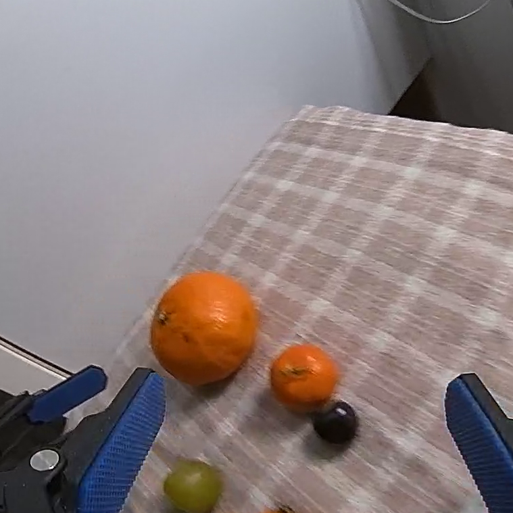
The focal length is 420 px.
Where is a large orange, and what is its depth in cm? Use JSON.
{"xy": [203, 328], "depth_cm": 23.6}
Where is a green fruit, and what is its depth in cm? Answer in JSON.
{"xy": [192, 486], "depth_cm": 20.8}
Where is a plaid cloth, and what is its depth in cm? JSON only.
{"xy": [425, 251], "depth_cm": 24.6}
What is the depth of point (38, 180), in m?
0.272
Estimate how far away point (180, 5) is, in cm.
29.7
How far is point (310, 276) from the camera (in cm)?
27.8
